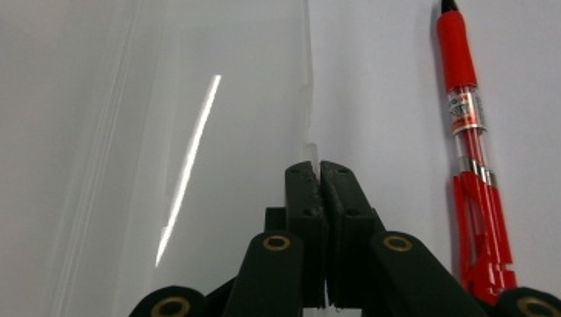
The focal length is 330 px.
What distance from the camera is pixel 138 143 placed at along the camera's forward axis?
0.16 meters

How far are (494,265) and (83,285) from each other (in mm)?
146

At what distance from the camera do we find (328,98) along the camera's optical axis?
5.85 inches

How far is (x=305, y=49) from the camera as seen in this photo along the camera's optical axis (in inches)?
6.27

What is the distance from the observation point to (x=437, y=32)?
0.477 feet

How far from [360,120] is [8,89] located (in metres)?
0.20

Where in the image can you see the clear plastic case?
[192,98]

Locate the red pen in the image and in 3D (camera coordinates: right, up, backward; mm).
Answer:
(471,152), at (69, 2, -118)

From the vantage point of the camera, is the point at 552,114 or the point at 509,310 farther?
the point at 552,114

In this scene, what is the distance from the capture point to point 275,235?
73mm

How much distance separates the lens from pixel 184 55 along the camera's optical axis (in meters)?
0.17

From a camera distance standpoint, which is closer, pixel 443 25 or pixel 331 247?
pixel 331 247

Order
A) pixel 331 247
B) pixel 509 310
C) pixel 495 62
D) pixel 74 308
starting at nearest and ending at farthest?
pixel 509 310
pixel 331 247
pixel 74 308
pixel 495 62

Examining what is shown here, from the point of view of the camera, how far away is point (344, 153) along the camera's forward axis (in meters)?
0.14

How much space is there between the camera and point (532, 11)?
0.484 ft

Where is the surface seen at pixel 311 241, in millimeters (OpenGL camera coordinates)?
(7, -19, -76)

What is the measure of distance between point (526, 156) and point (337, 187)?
8.8 centimetres

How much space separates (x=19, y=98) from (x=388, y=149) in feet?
0.65

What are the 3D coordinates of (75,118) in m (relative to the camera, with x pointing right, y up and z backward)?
(-0.106, 0.021, -0.173)
